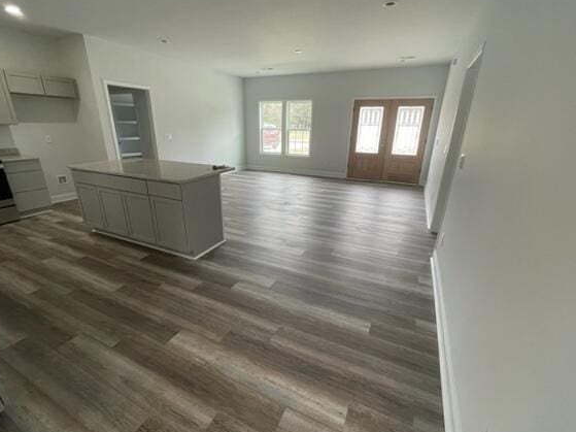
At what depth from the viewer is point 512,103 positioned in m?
1.37

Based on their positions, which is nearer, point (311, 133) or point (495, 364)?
point (495, 364)

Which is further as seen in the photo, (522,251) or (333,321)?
(333,321)

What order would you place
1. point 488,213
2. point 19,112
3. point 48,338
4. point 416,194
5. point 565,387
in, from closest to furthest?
point 565,387
point 488,213
point 48,338
point 19,112
point 416,194

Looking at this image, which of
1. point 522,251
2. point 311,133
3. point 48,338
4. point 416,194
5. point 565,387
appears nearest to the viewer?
point 565,387

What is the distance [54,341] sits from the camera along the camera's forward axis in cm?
184

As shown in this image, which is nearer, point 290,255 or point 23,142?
point 290,255

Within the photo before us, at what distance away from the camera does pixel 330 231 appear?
12.7 ft

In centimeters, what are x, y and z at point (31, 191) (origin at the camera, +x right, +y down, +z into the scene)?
(-421, -40, 410)

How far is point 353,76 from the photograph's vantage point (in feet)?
22.3

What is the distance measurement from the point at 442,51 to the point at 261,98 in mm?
4890

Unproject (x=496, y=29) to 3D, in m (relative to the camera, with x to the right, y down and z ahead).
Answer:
(1.58, -1.42, 2.02)

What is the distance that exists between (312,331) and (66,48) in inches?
240

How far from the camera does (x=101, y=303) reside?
2.22 meters

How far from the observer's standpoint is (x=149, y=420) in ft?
4.52

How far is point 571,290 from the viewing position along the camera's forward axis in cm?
69

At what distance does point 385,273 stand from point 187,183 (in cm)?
235

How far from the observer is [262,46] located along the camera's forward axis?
476cm

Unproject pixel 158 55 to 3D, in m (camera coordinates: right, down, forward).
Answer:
(-2.73, -3.36, 5.34)

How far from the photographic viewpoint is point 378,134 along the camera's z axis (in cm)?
703

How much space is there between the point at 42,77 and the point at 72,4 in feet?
6.02

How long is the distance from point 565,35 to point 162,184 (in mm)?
2989

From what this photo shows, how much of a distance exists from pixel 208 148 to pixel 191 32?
135 inches
